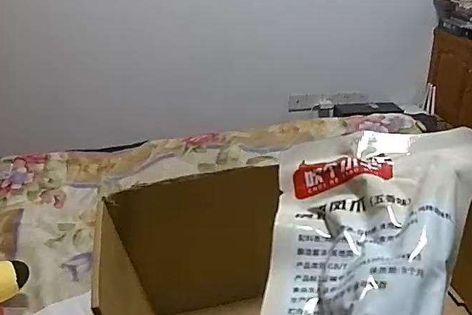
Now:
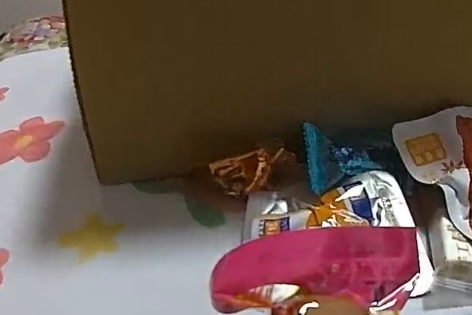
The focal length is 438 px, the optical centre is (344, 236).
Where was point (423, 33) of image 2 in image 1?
out of view
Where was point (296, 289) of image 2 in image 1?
out of view
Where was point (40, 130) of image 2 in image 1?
out of view
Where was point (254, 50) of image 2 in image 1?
out of view
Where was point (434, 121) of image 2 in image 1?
out of view
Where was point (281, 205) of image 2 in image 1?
out of view
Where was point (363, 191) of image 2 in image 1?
out of view
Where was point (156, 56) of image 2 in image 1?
out of view
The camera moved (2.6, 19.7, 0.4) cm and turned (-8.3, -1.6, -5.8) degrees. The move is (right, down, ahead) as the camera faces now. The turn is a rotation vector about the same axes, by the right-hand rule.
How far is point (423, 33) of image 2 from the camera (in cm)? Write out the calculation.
Same point in image 1: out of view, so can't triangulate
Estimated depth ≈ 19.7 cm
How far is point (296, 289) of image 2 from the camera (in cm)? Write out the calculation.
Same point in image 1: out of view, so can't triangulate
Estimated depth ≈ 11.4 cm
